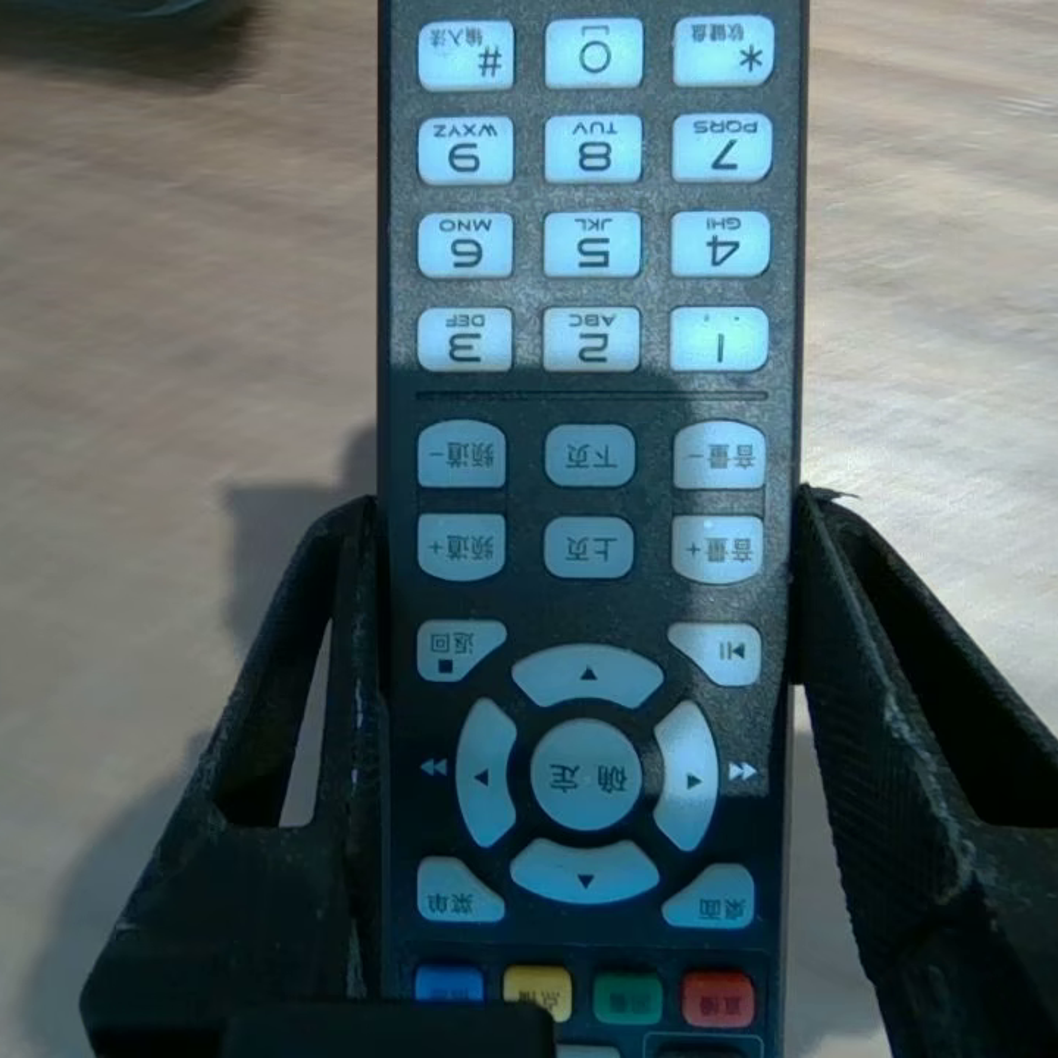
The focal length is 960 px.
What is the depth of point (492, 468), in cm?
10.6
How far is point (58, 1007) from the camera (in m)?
0.163
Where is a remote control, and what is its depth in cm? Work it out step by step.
Position in the image: (594, 122)
Edge pixels: (385, 525), (788, 530)
Span in pixels = √((788 - 385)² + (530 - 525)²) = 403 px
Real span ≈ 4.4 cm
Depth = focal length · real span / span in pixels = 960 · 4.4 / 403 = 10.5 cm
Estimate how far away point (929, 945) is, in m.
0.079
